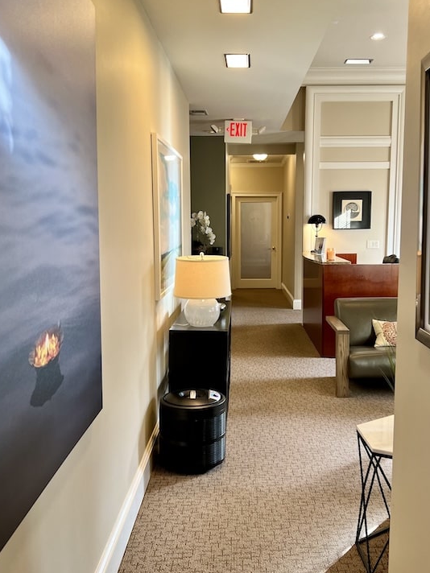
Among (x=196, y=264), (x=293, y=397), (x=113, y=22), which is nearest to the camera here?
(x=113, y=22)

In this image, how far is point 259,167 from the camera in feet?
36.3

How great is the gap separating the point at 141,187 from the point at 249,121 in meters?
3.64

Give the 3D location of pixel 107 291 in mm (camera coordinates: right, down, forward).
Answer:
(-413, 20, 2052)

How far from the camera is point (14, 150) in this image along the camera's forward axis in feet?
3.72

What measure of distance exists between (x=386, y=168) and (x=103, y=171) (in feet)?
19.4

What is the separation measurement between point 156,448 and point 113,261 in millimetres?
1521

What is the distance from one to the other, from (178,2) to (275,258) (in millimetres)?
8894

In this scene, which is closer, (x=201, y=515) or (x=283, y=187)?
(x=201, y=515)

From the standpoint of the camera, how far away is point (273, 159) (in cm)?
1055

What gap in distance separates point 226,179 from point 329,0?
18.5ft

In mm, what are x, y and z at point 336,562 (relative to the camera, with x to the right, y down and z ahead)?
(526, 1191, 2260)

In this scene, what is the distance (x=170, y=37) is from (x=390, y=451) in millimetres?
2616

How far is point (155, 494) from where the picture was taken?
2860 mm

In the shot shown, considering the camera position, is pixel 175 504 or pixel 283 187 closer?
pixel 175 504

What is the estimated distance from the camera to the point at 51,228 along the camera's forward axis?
4.47 feet

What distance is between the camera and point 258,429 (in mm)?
3757

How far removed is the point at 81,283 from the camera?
1.61 metres

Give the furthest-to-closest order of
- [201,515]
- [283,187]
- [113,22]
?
1. [283,187]
2. [201,515]
3. [113,22]

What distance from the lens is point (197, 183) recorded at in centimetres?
784

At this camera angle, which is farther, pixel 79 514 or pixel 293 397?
pixel 293 397

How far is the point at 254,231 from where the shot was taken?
11358mm

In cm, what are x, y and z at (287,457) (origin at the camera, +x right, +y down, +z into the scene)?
(46, 107, 330)
